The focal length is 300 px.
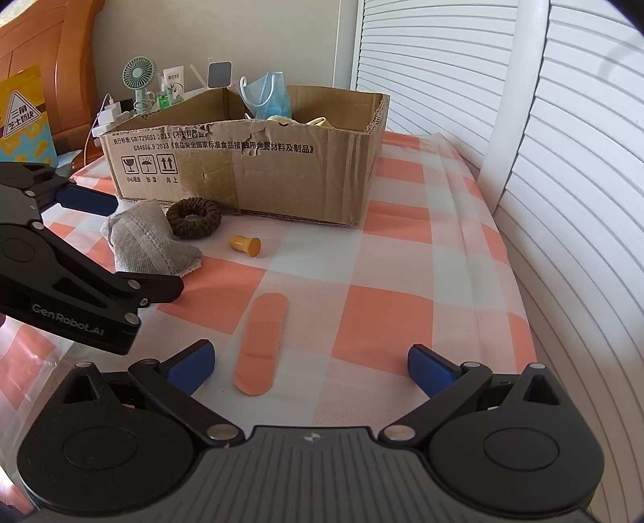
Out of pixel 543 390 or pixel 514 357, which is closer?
pixel 543 390

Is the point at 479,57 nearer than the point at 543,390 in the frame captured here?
No

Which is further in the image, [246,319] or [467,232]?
[467,232]

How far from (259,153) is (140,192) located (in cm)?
13.7

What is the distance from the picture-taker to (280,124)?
176mm

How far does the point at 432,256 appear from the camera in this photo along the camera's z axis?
8.12 inches

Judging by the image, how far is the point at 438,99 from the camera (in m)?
0.44

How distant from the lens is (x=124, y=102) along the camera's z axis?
27.02 inches

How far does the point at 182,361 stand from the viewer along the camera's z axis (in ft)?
0.32

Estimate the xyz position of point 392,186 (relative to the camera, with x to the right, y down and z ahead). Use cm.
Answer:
(8.1, -9.0, 28.1)

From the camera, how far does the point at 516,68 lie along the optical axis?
21.3 cm

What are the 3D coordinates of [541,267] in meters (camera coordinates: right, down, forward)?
(0.246, -0.009, 0.249)

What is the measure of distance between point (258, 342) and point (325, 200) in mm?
112

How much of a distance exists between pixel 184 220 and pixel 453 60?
0.49 metres

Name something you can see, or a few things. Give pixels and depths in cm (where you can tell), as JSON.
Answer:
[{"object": "pink plaster", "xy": [261, 342], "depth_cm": 15.2}, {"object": "cardboard box", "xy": [282, 177], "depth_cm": 20.4}, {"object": "grey folded cloth", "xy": [149, 246], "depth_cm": 16.7}, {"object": "wooden headboard", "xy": [60, 60]}, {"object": "small green fan", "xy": [139, 79], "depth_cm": 59.9}, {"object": "brown scrunchie", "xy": [194, 218], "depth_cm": 22.4}]

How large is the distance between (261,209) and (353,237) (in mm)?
75

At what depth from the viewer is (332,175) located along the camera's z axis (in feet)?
0.64

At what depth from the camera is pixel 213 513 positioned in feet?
0.11
